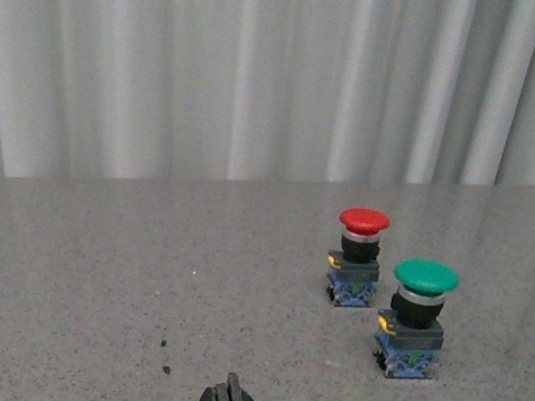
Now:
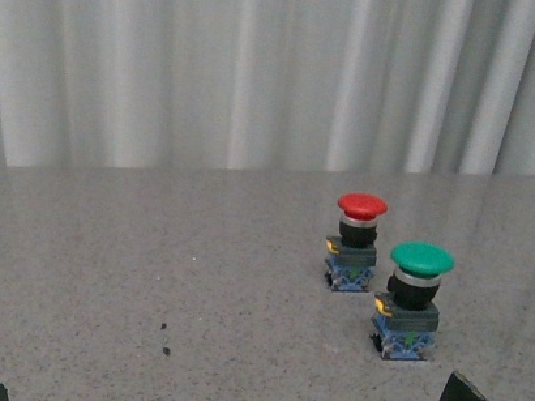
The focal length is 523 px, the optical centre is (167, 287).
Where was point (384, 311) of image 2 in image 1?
[387, 329]
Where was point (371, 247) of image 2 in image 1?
[373, 262]
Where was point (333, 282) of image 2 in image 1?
[335, 297]
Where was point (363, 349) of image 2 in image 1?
[366, 367]
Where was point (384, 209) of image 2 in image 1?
[386, 224]
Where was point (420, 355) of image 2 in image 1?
[425, 374]
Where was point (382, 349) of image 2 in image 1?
[386, 367]
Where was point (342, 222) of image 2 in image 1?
[344, 237]
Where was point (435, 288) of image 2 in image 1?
[439, 306]
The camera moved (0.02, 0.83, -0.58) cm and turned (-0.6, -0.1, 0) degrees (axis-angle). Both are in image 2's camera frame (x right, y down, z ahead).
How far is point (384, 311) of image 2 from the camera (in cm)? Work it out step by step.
In image 1: (387, 329)
Lens distortion: small
Corrected for the turn = (387, 329) rotated by (0.6, 0.1, 0) degrees = (388, 324)
Shift in y = 324 - 311 = 13 px
Pixels from centre = 324 - 287 = 37 px
Depth = (focal length × move down - pixels from centre × move ahead) / shift = (523 × 0.83 - 37 × (-0.58)) / 13 = (434.09 - (-21.46)) / 13 = 455.55 / 13 = 35.0 cm
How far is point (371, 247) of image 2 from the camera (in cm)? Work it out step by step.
In image 1: (373, 262)
Lens distortion: small
Corrected for the turn = (373, 262) rotated by (0.6, 0.1, 0) degrees = (374, 256)
Shift in y = 256 - 247 = 9 px, too small to triangulate
Depth ≈ 42.2 cm
